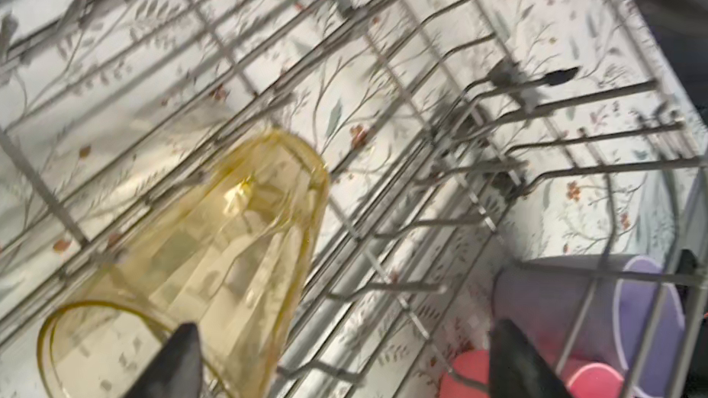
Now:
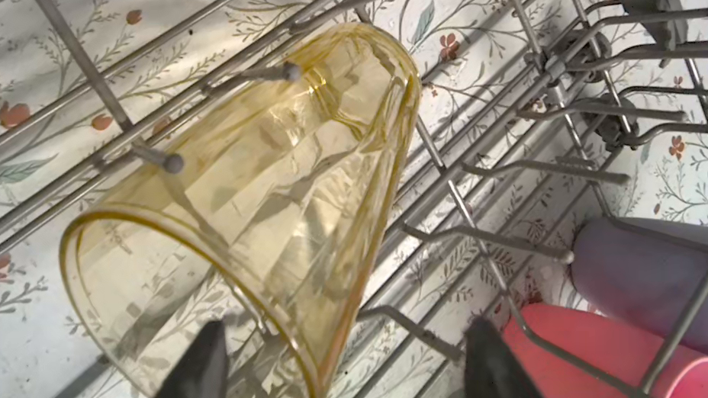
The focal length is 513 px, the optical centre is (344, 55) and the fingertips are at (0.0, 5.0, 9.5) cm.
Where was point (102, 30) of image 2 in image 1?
[58, 167]
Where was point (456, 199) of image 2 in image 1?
[372, 263]
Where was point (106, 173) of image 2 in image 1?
[68, 283]
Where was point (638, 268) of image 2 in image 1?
[540, 301]
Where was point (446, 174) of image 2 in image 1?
[362, 243]
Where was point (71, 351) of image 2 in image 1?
out of view
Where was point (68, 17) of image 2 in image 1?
[31, 161]
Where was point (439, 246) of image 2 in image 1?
[368, 310]
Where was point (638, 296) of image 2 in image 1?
[542, 325]
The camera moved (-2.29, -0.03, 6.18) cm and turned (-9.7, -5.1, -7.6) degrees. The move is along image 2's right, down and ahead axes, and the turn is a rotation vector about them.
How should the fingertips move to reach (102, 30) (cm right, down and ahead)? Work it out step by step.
Match in image 1: (58, 167)
Lens distortion: small, but non-square pixels can throw off triangulation
Depth by eye ≈ 21.3 cm
Right of the camera = (x - centre x) · depth / focal length = (102 - 344) · 21.3 / 513 = -10.0 cm
Down from the camera = (y - centre y) · depth / focal length = (30 - 55) · 21.3 / 513 = -1.0 cm
Offset = (right, down, depth) - fingertips = (-10.0, -1.0, 21.3) - (0.0, 5.0, 9.5) = (-10.0, -6.0, 11.8) cm
Between the fingers? no
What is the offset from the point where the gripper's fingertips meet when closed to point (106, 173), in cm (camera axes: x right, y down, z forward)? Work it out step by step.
Match in image 1: (68, 283)
Lens distortion: small, but non-square pixels can throw off triangulation
Depth by eye ≈ 20.1 cm
Right of the camera ≈ -9.3 cm
Down from the camera ≈ 4.3 cm
Offset = (right, down, depth) - fingertips = (-9.3, 4.3, 20.1) - (0.0, 5.0, 9.5) = (-9.3, -0.7, 10.6) cm
Between the fingers? no
